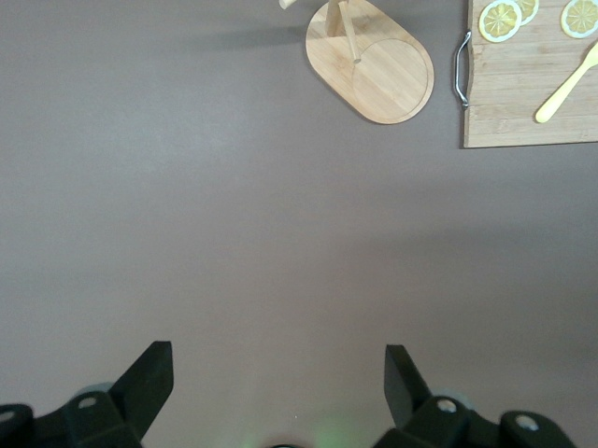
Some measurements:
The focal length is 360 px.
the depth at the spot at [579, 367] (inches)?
about 26.3 in
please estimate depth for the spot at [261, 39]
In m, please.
about 0.560 m
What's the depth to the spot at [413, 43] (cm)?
about 55.1 cm
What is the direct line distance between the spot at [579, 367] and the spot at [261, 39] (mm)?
about 808 mm
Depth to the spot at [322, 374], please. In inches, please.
about 26.4 in
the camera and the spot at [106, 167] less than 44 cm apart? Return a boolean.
false
